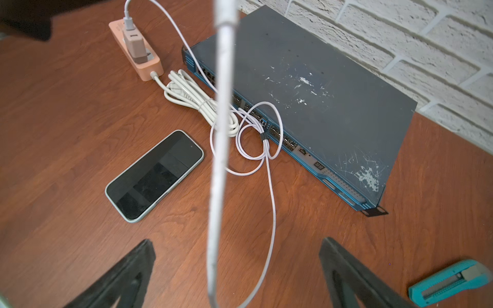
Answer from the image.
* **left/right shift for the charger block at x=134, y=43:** left 0.19 m
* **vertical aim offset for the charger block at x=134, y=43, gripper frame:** up 0.11 m
